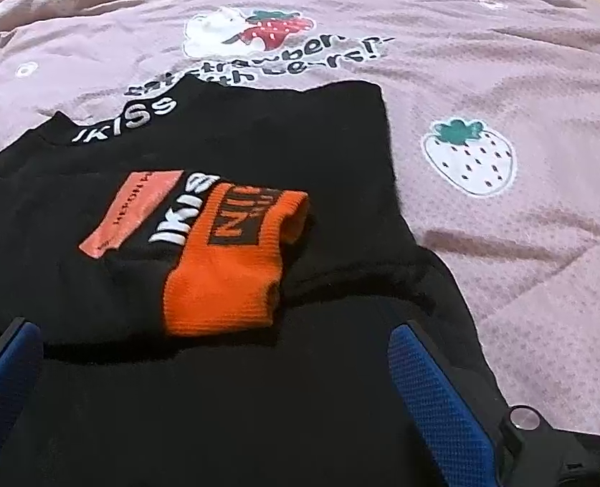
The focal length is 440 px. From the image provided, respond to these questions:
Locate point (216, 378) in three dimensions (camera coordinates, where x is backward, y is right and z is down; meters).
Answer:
(-0.171, -0.032, 0.056)

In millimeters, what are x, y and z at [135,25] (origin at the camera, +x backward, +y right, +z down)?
(-499, -210, -289)

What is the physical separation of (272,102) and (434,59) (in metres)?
0.142

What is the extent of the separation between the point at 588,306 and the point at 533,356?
45 mm

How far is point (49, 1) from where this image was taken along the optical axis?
554 mm

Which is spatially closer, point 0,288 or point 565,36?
point 0,288

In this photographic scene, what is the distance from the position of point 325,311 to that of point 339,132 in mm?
127

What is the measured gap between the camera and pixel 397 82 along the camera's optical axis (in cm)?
31.5

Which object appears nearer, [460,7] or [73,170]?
[73,170]

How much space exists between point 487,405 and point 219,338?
0.126 meters

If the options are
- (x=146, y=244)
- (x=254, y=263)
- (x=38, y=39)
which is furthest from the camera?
(x=38, y=39)

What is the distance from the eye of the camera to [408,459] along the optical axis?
133 millimetres

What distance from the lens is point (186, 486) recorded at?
0.138m

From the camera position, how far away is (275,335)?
0.182 meters

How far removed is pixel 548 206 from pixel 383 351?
0.417 feet

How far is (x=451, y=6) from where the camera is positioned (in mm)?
403

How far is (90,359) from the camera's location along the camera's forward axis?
184 millimetres

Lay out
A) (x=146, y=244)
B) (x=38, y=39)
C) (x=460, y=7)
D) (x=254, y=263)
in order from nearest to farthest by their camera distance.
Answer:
(x=254, y=263) < (x=146, y=244) < (x=460, y=7) < (x=38, y=39)

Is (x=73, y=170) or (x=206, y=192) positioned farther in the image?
(x=73, y=170)

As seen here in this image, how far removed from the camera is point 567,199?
214 millimetres

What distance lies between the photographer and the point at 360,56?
1.148 ft

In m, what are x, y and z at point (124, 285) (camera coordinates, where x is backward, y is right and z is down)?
(-0.196, -0.082, 0.021)

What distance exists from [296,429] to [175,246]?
109 mm
